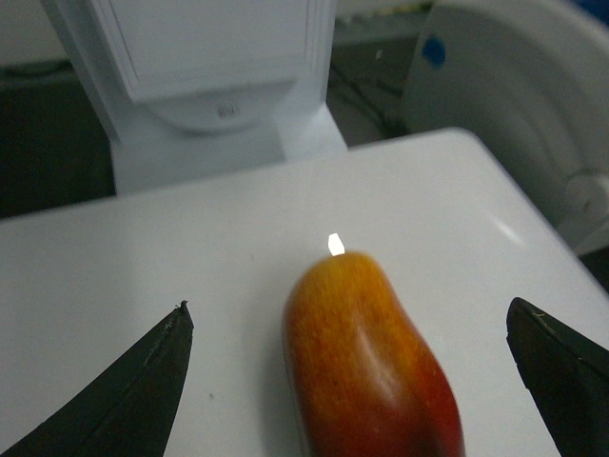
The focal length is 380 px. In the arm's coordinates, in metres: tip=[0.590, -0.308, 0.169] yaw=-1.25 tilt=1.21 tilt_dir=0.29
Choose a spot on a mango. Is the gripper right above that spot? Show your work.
Mango: at (371, 372)
Spot straight below the gripper: (330, 379)
Gap right in the picture ≈ 0.014 m
Gap up in the picture ≈ 0.002 m
Picture right, in the arm's axes = (cos(yaw), sin(yaw)) = (cos(-1.25), sin(-1.25)) = (0.315, -0.949)
Picture up, in the arm's axes = (-sin(yaw), cos(yaw)) = (0.949, 0.315)
Move = gap right × picture right + gap up × picture up = 0.014 × (0.315, -0.949) + 0.002 × (0.949, 0.315) = (0.006, -0.013) m
New position = tip + move = (0.590, -0.308) + (0.006, -0.013) = (0.596, -0.321) m
Length of the move = √(0.006² + (-0.013)²) = 0.014 m
Lined up (within 0.02 m)? 0.014 < 0.02, so yes
